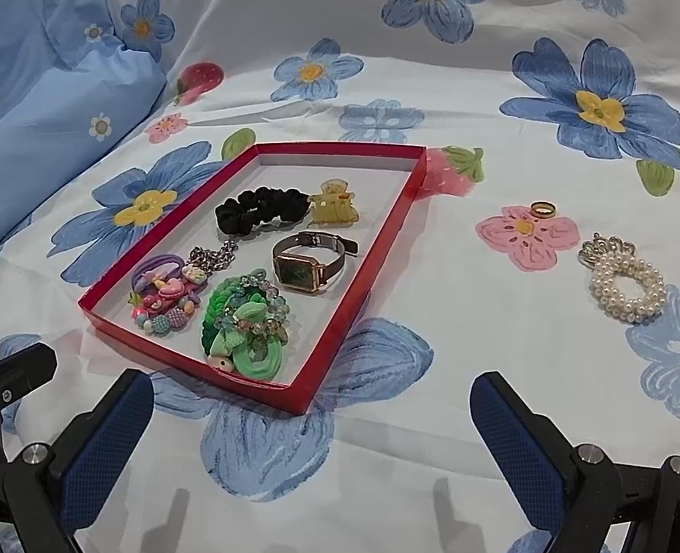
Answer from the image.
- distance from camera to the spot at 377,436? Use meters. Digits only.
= 0.167
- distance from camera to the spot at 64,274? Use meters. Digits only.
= 0.327
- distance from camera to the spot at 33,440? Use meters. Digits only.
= 0.140
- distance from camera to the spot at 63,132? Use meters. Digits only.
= 0.481
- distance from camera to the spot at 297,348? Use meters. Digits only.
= 0.227
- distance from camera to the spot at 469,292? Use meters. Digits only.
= 0.237
